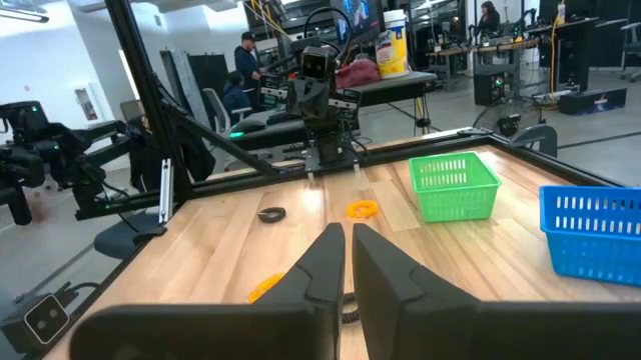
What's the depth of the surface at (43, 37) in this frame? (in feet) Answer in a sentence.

The depth is 13.7 feet.

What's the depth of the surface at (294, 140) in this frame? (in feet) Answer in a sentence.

The depth is 3.6 feet.

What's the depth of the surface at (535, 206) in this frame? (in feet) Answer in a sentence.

The depth is 1.5 feet.

